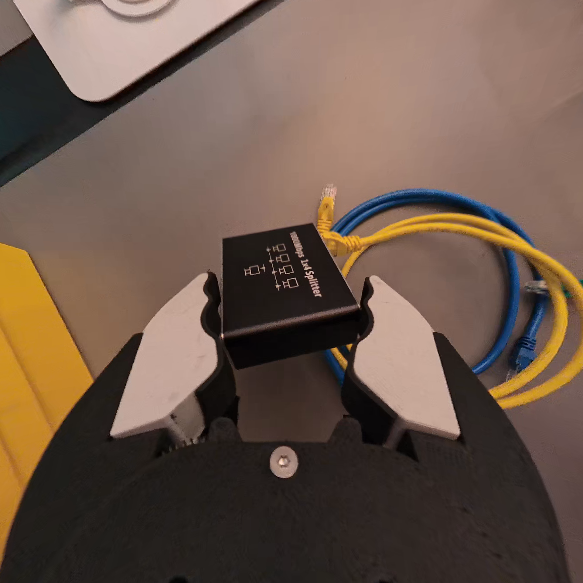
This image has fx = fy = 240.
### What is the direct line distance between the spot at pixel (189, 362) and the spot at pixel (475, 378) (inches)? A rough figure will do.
3 inches

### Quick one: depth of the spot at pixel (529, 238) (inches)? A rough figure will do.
8 inches

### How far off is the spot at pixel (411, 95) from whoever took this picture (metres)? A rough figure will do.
0.22 metres

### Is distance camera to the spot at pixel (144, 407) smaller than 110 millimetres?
Yes

